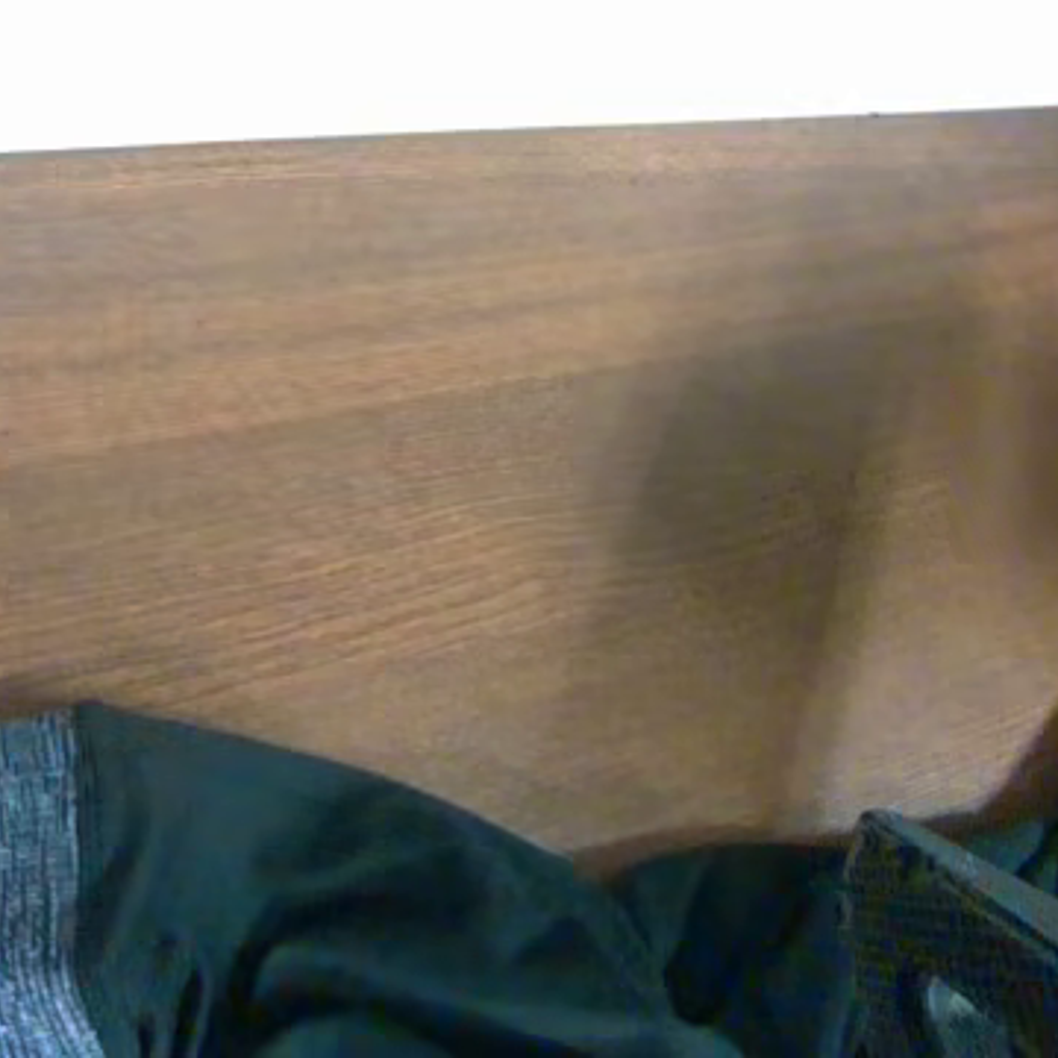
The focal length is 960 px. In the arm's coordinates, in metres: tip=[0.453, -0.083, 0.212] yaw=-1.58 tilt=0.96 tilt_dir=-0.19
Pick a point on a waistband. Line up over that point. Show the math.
Waistband: pixel (1, 912)
Going straight down, the gripper lands at: (204, 968)
Gap right in the image ≈ -0.055 m
Gap up in the image ≈ 0.011 m
Image right, in the arm's axes = (cos(yaw), sin(yaw)) = (cos(-1.58), sin(-1.58)) = (-0.009, -1.000)
Image up, in the arm's axes = (-sin(yaw), cos(yaw)) = (1.000, -0.009)
Move = gap right · image right + gap up · image up = -0.055 · (-0.009, -1.000) + 0.011 · (1.000, -0.009) = (0.011, 0.055) m
Goal = tip + move = (0.453, -0.083) + (0.011, 0.055) = (0.464, -0.028) m
Distance to move = √(0.011² + 0.055²) = 0.056 m
Lined up already (within 0.02 m)? 0.056 ≥ 0.02, so no
